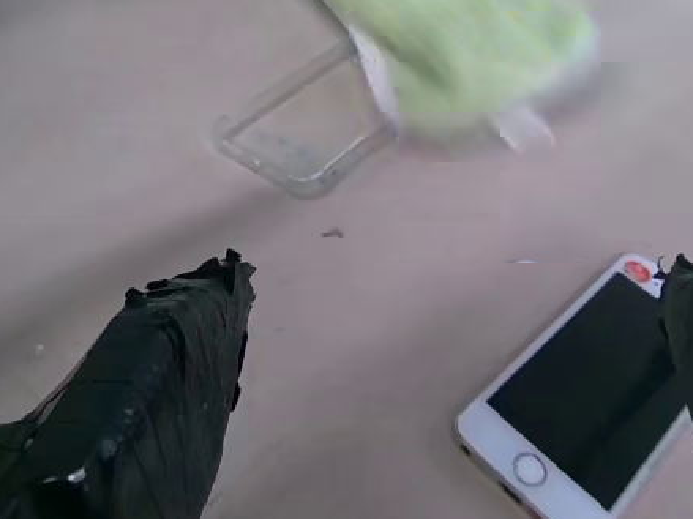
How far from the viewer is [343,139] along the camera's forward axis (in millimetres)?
277

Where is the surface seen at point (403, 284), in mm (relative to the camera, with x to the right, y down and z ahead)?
(21, 9, 228)

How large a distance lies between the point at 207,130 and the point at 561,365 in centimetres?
17.5

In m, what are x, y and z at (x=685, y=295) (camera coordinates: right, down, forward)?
(0.051, 0.005, 0.090)

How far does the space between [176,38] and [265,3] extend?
0.187 feet

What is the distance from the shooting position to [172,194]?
0.245 meters

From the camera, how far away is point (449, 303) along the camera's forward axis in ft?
0.734

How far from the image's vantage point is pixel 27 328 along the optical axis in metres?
0.202

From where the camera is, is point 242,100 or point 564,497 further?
point 242,100

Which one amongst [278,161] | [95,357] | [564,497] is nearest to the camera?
[95,357]

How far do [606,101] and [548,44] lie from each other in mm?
43

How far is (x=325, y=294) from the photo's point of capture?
0.728ft

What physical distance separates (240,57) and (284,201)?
10.1 cm

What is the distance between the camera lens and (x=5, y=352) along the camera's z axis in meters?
0.196

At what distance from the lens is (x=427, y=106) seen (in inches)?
11.40

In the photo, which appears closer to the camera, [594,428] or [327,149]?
[594,428]

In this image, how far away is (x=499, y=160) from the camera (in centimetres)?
27.5

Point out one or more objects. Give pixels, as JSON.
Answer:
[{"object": "clear plastic phone case", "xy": [307, 122]}]
